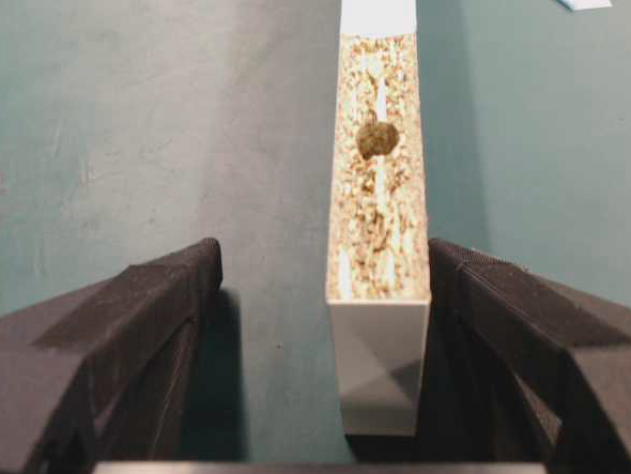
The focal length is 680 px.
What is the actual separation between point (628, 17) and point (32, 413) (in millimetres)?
221

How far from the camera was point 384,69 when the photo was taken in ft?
0.49

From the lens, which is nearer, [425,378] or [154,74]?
[425,378]

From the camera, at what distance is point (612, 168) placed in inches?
7.43

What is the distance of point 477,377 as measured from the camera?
5.34 inches

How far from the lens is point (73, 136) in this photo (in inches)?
8.28

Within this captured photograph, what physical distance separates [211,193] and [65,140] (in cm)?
5.3

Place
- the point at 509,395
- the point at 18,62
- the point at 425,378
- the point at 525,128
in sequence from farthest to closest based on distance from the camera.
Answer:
the point at 18,62 > the point at 525,128 > the point at 425,378 > the point at 509,395

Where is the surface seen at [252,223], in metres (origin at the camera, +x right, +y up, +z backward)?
(-0.017, 0.004, -0.186)

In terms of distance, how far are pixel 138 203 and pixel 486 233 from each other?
96 millimetres

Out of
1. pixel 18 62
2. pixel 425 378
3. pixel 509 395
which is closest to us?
pixel 509 395

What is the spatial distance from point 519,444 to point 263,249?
0.08m

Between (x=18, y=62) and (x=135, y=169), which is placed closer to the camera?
(x=135, y=169)

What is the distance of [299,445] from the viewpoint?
15.0cm

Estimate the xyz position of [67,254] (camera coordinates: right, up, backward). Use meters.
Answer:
(-0.068, -0.005, -0.184)

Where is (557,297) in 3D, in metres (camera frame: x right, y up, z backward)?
(0.039, -0.010, -0.109)

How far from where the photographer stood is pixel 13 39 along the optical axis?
24.0 cm

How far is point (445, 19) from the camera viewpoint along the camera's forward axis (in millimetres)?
229

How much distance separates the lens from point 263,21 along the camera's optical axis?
0.771 feet

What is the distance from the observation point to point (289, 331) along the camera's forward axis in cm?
16.6

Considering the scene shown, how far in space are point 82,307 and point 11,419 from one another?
0.105 ft

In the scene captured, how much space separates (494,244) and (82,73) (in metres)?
0.15

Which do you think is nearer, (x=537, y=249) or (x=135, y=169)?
(x=537, y=249)
